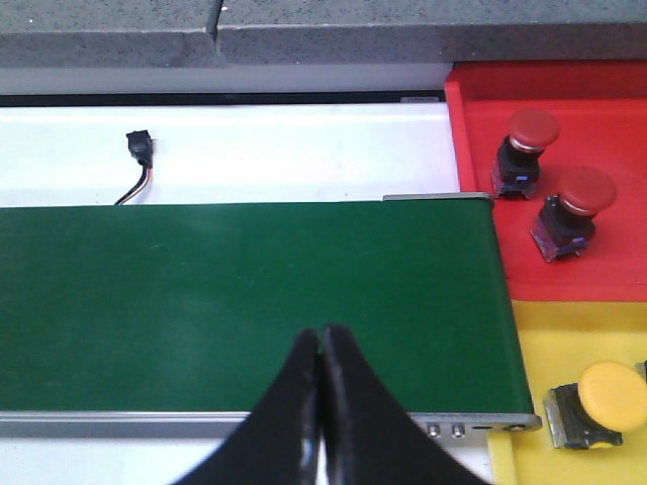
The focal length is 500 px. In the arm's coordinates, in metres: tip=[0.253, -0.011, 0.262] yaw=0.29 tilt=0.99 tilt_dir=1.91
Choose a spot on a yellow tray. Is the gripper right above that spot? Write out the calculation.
Yellow tray: pixel (564, 337)
Where the gripper would land: below the picture
Error right in the picture ~ 0.153 m
Error up in the picture ~ 0.108 m
Picture right, in the arm's axes = (cos(yaw), sin(yaw)) = (cos(0.29), sin(0.29)) = (0.958, 0.286)
Picture up, in the arm's axes = (-sin(yaw), cos(yaw)) = (-0.286, 0.958)
Move = error right * picture right + error up * picture up = 0.153 * (0.958, 0.286) + 0.108 * (-0.286, 0.958) = (0.116, 0.147) m
New position = tip + move = (0.253, -0.011) + (0.116, 0.147) = (0.369, 0.136) m
Length of the move = sqrt(0.116**2 + 0.147**2) = 0.187 m
Lined up (within 0.02 m)? 0.187 >= 0.02, so no
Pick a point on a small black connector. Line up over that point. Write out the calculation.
Small black connector: pixel (140, 143)
Where the gripper would land: below the picture
Error right in the picture ~ -0.195 m
Error up in the picture ~ 0.305 m
Picture right, in the arm's axes = (cos(yaw), sin(yaw)) = (cos(0.29), sin(0.29)) = (0.958, 0.286)
Picture up, in the arm's axes = (-sin(yaw), cos(yaw)) = (-0.286, 0.958)
Move = error right * picture right + error up * picture up = -0.195 * (0.958, 0.286) + 0.305 * (-0.286, 0.958) = (-0.274, 0.236) m
New position = tip + move = (0.253, -0.011) + (-0.274, 0.236) = (-0.021, 0.225) m
Length of the move = sqrt((-0.274)**2 + 0.236**2) = 0.362 m
Lined up before moving (within 0.02 m)? 0.362 >= 0.02, so no
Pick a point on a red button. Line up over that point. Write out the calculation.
Red button: pixel (533, 126)
Where the gripper would land: below the picture
Error right in the picture ~ 0.144 m
Error up in the picture ~ 0.242 m
Picture right, in the arm's axes = (cos(yaw), sin(yaw)) = (cos(0.29), sin(0.29)) = (0.958, 0.286)
Picture up, in the arm's axes = (-sin(yaw), cos(yaw)) = (-0.286, 0.958)
Move = error right * picture right + error up * picture up = 0.144 * (0.958, 0.286) + 0.242 * (-0.286, 0.958) = (0.069, 0.273) m
New position = tip + move = (0.253, -0.011) + (0.069, 0.273) = (0.322, 0.262) m
Length of the move = sqrt(0.069**2 + 0.273**2) = 0.282 m
Lined up before moving (within 0.02 m)? 0.282 >= 0.02, so no
